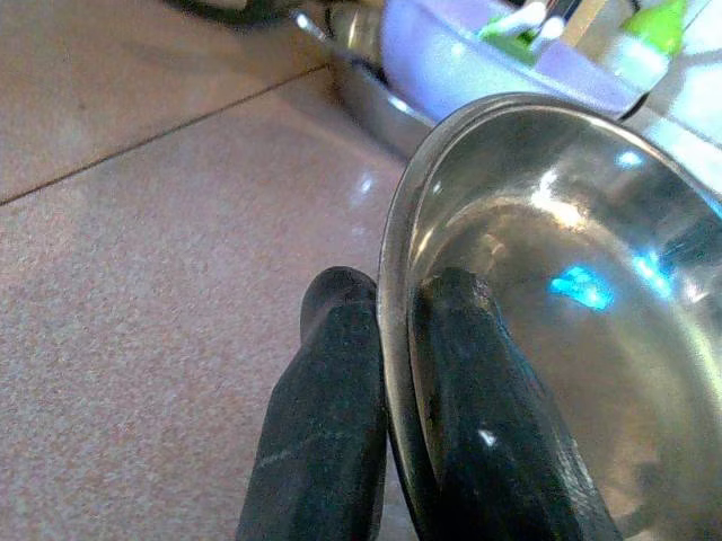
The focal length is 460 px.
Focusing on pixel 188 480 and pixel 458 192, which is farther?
pixel 458 192

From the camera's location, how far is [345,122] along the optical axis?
23.4cm

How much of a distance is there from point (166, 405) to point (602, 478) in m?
0.12

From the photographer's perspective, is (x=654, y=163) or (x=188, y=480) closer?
(x=188, y=480)

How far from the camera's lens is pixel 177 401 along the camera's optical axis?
0.11 metres

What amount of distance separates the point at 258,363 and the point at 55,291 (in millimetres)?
55

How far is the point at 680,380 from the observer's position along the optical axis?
156 mm

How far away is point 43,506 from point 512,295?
13.0 cm

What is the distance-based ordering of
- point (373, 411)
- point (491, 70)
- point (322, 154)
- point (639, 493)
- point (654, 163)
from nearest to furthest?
point (373, 411), point (639, 493), point (654, 163), point (491, 70), point (322, 154)

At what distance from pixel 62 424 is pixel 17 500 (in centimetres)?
1.5

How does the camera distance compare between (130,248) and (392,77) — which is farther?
(392,77)

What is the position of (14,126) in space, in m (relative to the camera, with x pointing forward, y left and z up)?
(0.149, 0.114, 0.047)

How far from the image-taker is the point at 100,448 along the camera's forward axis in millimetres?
98

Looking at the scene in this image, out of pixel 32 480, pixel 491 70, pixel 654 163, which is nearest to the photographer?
pixel 32 480

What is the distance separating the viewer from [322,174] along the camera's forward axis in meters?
0.20

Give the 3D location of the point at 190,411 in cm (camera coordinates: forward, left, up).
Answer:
(11.0, 4.2, -3.5)

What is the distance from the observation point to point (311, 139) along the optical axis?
21.3cm

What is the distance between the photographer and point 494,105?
0.405 ft

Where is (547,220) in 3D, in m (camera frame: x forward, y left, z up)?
(0.163, -0.067, 0.018)

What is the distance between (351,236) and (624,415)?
11.0cm

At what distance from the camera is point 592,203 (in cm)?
16.3

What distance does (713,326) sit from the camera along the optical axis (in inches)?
6.29

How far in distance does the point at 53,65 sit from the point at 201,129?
0.06m
